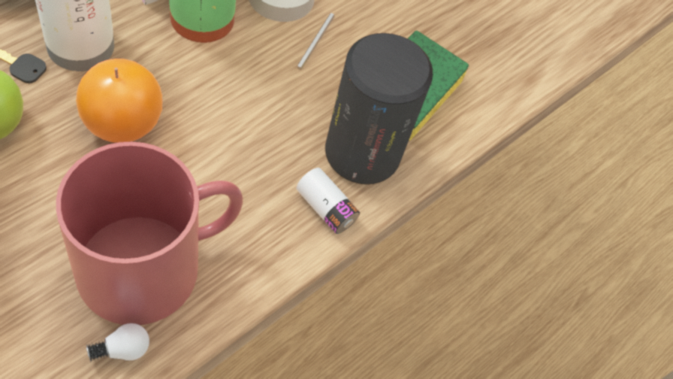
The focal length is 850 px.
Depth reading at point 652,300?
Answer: 1.515 m
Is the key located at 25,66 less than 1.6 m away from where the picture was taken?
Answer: yes
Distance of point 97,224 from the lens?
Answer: 0.641 m
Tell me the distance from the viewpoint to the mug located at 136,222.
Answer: 0.659 m
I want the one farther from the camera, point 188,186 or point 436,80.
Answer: point 436,80
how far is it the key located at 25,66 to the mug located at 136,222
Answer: 0.178 m
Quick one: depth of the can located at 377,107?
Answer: 0.616 m
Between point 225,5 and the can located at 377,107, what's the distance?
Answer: 0.199 m
